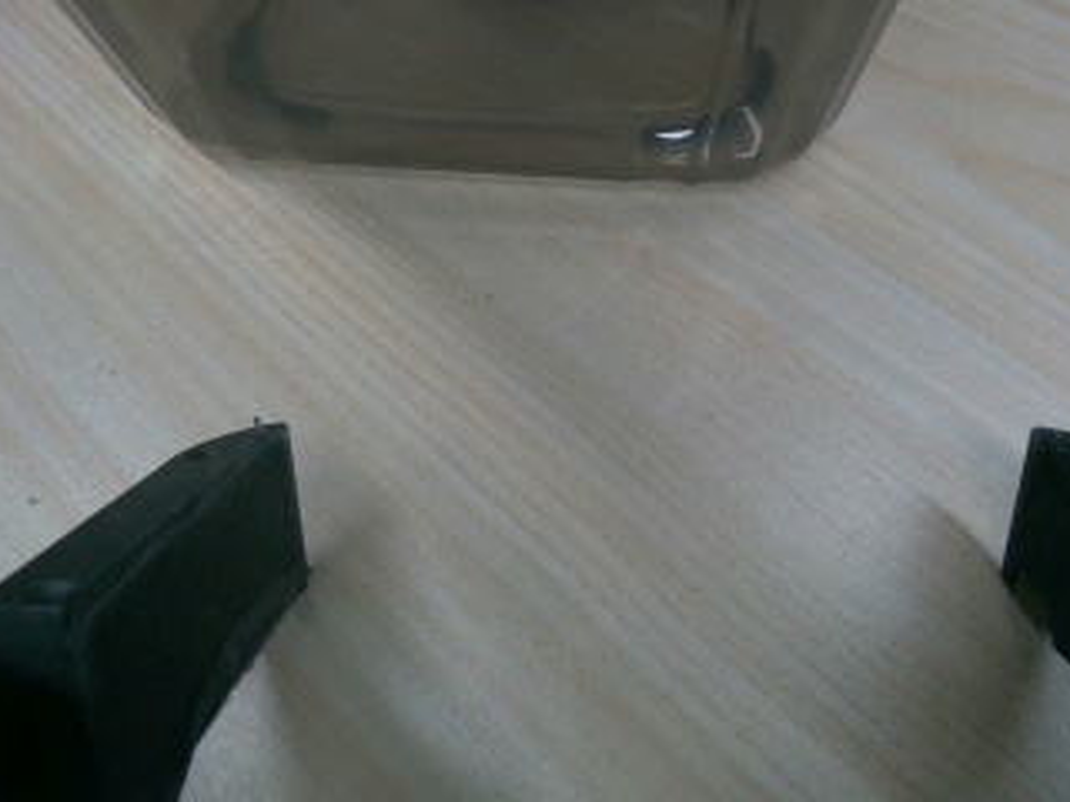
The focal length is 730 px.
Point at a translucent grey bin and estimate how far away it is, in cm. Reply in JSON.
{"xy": [680, 91], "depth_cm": 13.8}
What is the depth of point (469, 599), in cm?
9.7
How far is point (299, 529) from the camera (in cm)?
8.9
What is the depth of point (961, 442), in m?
0.107
